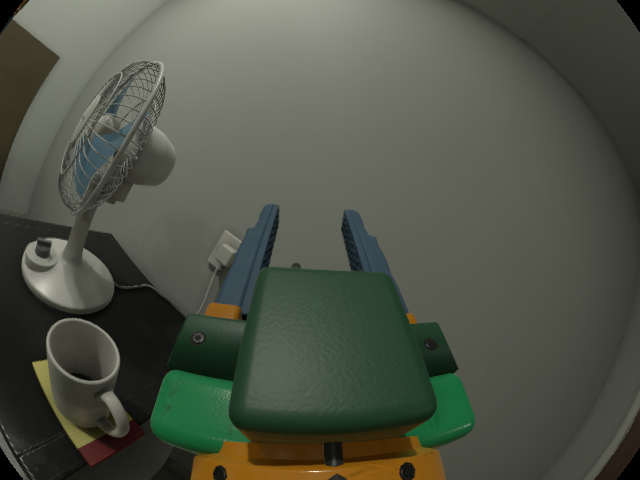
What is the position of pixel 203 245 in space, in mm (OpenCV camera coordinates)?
(-271, 13, 488)

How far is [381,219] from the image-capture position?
468 millimetres

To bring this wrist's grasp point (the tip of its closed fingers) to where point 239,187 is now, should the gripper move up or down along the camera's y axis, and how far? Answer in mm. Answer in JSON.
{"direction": "up", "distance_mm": 103}

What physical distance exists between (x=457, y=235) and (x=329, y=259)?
0.29 meters

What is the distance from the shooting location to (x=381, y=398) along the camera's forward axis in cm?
2.6

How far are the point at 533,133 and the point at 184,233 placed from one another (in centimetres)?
108.3

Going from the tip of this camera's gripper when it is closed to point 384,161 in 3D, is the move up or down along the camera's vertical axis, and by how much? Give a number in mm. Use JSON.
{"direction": "up", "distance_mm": 159}

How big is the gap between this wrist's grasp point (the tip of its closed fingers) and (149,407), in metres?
0.32

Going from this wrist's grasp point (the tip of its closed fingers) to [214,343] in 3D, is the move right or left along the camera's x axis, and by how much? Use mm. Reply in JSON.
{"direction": "left", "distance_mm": 22}

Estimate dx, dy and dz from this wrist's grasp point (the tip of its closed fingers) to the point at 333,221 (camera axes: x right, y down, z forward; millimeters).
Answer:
(35, -21, 306)

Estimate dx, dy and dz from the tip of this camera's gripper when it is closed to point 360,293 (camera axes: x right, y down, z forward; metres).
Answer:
(0.015, 0.028, -0.122)

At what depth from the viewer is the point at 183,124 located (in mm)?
530

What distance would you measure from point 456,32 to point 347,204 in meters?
0.87

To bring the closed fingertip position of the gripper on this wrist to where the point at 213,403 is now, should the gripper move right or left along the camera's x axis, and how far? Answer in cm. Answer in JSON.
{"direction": "left", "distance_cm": 1.7}

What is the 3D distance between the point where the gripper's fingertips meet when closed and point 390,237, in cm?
33.3

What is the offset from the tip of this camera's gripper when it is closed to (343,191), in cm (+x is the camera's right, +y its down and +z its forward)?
(5.7, -8.6, 31.1)

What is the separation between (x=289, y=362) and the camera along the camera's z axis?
0.101ft

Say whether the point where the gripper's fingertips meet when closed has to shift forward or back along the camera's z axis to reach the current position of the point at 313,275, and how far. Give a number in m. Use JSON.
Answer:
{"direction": "back", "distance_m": 0.119}

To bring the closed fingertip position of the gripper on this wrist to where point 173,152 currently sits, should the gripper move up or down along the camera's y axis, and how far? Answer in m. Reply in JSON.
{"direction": "up", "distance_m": 0.137}

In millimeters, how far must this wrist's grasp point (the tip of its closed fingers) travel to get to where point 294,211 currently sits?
320
